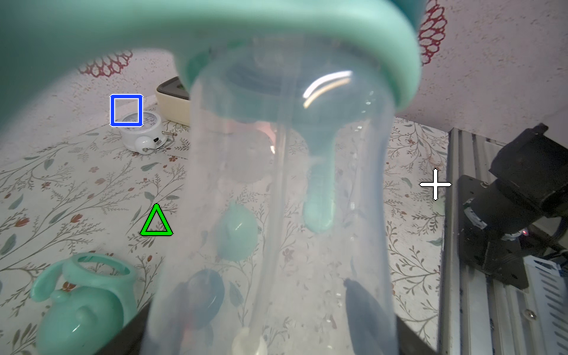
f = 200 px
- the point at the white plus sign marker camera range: 0.385 meters
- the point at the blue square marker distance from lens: 0.527 meters
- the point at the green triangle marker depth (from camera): 0.307 meters
